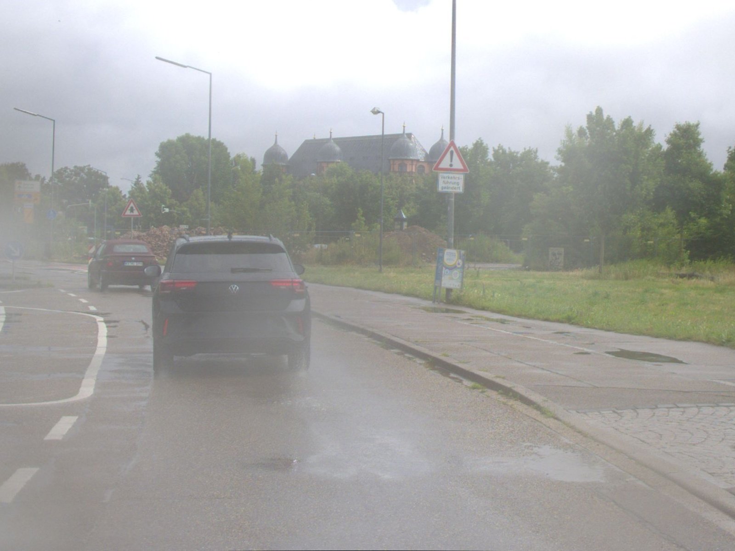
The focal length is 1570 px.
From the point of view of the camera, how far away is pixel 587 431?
12.4 meters

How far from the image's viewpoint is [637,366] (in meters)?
17.1

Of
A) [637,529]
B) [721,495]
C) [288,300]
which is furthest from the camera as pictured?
[288,300]

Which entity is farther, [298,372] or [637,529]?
[298,372]

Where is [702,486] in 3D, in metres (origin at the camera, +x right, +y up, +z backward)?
(2.03, -1.27, -9.58)

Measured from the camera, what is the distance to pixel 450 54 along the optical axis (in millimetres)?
35619

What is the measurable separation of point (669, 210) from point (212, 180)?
2352 inches

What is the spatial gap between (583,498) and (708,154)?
217 feet

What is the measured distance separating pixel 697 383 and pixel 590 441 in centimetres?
356

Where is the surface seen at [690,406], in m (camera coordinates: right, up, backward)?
(2.77, -1.11, -13.53)

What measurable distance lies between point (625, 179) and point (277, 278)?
158 ft

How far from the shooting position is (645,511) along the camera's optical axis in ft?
28.8

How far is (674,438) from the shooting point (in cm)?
1189

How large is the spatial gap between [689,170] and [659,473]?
214 ft

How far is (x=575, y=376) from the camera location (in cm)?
1599

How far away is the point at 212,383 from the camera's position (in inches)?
648

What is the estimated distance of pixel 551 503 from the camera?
9.03 m

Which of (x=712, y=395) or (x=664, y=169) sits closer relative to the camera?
(x=712, y=395)

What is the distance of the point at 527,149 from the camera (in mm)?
35639

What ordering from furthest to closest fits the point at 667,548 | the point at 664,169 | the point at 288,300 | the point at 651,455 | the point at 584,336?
the point at 664,169 > the point at 584,336 > the point at 288,300 > the point at 651,455 > the point at 667,548

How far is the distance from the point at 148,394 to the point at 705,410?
240 inches

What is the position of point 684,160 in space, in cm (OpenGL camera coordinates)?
(1484, 536, -7379)

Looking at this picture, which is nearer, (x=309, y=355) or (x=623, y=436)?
(x=623, y=436)
